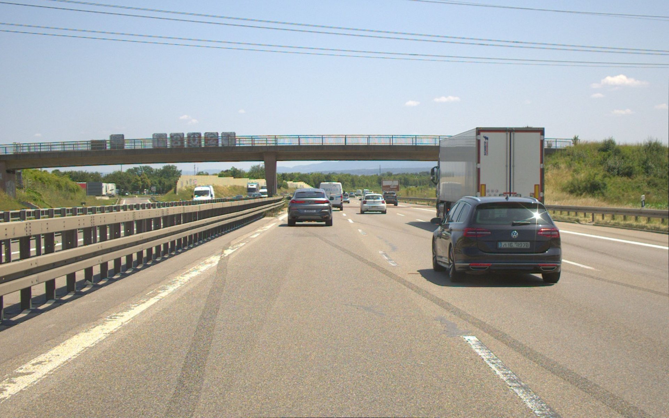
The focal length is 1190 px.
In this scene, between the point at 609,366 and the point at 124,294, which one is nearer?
the point at 609,366

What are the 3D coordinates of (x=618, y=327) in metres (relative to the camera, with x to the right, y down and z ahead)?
(3.18, 1.36, 13.24)

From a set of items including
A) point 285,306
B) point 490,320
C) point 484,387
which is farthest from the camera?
point 285,306

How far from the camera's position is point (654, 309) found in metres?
15.2

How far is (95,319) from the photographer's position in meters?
13.7

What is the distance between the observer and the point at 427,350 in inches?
444

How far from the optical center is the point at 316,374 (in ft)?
32.2

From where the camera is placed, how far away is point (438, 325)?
13397 millimetres

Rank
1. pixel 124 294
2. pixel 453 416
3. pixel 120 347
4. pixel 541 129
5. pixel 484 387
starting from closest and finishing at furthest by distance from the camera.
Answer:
1. pixel 453 416
2. pixel 484 387
3. pixel 120 347
4. pixel 124 294
5. pixel 541 129

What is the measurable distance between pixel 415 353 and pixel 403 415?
9.65 feet

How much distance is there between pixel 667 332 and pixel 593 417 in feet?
16.7

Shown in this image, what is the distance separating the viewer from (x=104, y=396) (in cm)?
873

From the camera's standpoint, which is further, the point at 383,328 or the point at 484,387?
the point at 383,328

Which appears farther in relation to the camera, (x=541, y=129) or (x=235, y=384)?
(x=541, y=129)

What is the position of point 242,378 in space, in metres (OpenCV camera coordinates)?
(-0.72, 1.38, 9.57)

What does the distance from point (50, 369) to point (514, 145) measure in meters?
35.5

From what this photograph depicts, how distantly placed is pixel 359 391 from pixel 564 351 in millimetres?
3019

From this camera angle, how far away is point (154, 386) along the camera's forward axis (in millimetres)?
9172

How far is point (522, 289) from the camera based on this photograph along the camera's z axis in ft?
60.0

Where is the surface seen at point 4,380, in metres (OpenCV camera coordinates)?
(-2.57, 1.37, 9.35)

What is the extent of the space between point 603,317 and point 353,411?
6960 mm

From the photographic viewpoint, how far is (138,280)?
19.4 m

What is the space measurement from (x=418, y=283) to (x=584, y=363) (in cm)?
879
